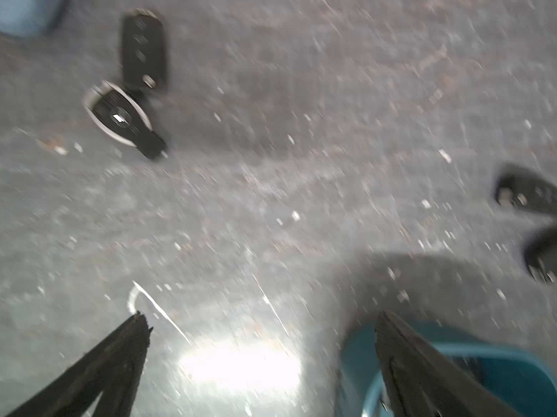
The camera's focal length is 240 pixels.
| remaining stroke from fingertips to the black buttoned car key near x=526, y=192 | 149 millimeters |
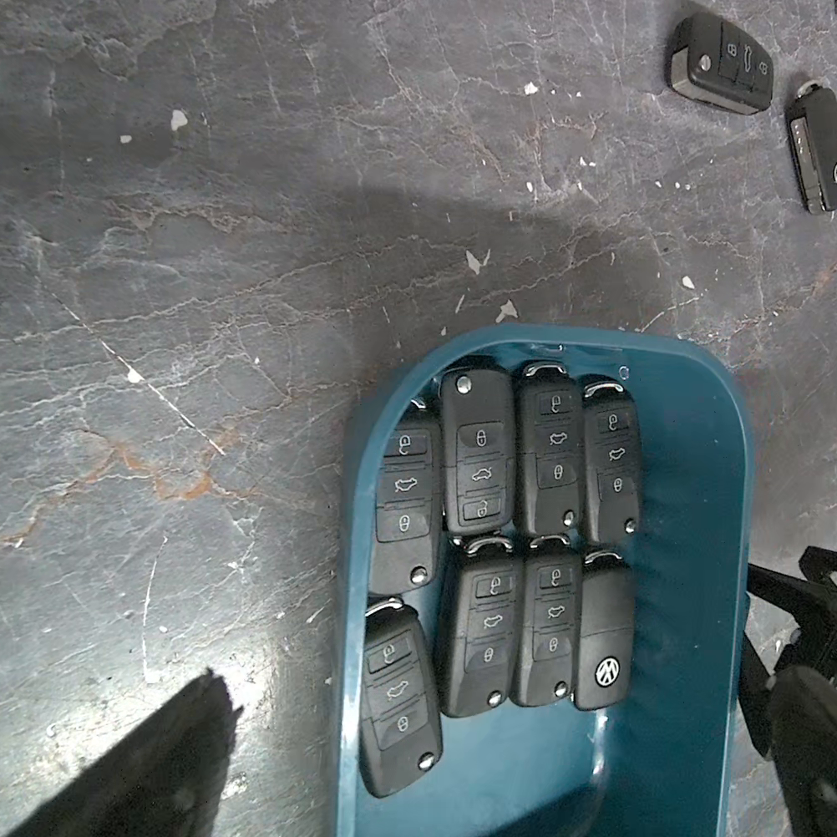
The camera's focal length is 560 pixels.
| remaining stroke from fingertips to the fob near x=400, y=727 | 69 millimeters |
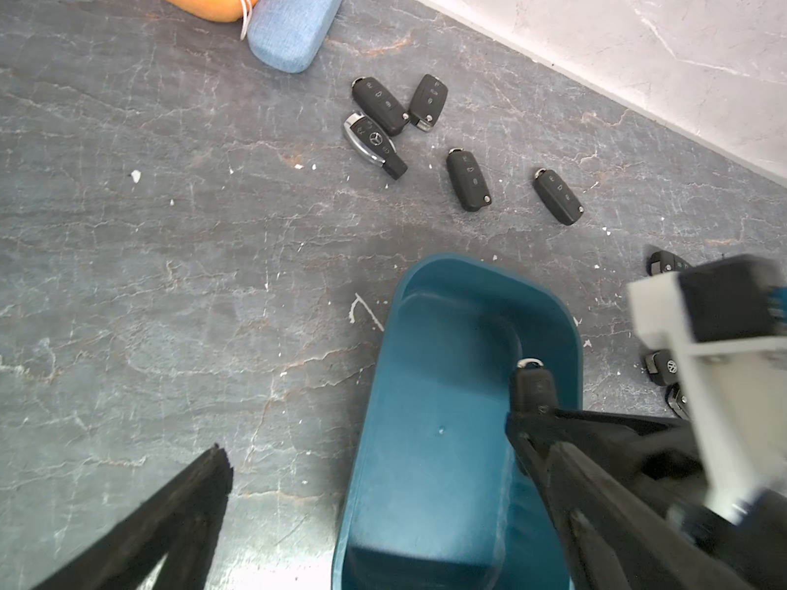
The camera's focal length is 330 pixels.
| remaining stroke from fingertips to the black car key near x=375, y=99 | 318 millimeters |
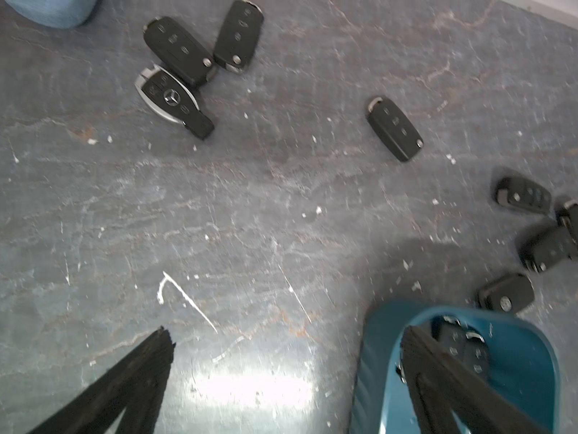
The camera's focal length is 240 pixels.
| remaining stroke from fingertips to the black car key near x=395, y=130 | 197 millimeters |
